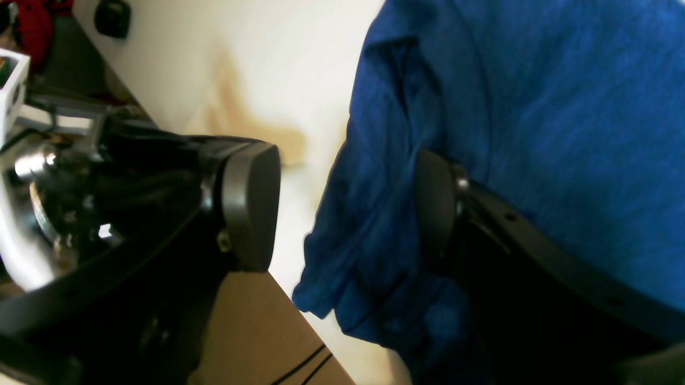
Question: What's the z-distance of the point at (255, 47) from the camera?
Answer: Its depth is about 264mm.

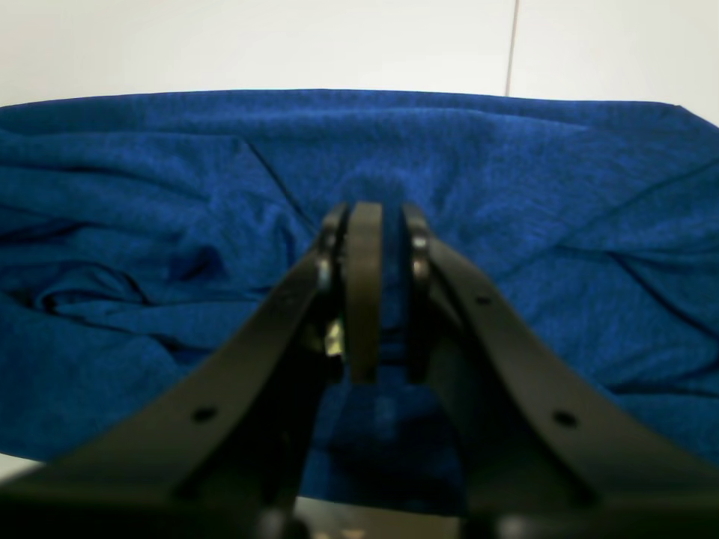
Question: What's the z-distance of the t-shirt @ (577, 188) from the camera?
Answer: Its depth is about 141mm.

